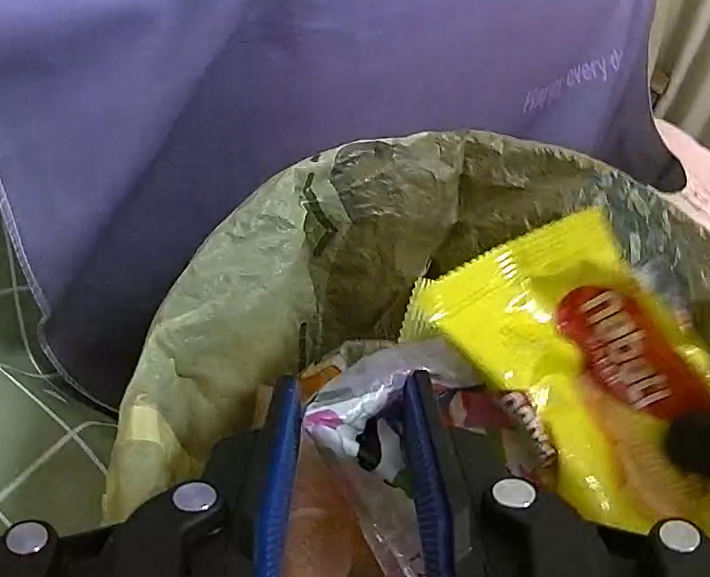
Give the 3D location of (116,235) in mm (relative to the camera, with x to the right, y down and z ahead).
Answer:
(-97, -21, 211)

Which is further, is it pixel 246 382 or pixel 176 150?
pixel 176 150

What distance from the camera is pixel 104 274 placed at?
8.52 inches

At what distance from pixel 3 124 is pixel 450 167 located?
16.7 cm

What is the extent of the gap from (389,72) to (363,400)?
0.21 metres

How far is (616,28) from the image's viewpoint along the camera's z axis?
62.6 centimetres

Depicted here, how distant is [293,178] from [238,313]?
46 millimetres

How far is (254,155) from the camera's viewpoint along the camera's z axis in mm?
238

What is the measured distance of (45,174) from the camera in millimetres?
184

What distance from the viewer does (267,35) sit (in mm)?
209

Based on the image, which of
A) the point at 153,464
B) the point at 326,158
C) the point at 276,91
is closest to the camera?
the point at 153,464

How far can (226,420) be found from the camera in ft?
0.47

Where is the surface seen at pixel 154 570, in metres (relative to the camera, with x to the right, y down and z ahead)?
(-0.026, 0.037, 0.061)

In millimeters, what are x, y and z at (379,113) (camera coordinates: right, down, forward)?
(13, -94, 286)

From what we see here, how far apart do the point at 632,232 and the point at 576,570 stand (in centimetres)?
15.5

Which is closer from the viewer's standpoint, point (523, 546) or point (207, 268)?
point (523, 546)

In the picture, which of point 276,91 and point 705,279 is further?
point 276,91

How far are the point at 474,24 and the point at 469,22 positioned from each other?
10mm

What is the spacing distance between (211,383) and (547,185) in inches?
5.37

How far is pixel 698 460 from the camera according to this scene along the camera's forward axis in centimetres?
11.7

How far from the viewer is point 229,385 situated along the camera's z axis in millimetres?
145

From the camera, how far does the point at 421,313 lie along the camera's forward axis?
0.13m

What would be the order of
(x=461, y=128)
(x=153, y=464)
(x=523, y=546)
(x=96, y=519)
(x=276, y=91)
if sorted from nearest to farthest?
(x=523, y=546), (x=153, y=464), (x=96, y=519), (x=276, y=91), (x=461, y=128)
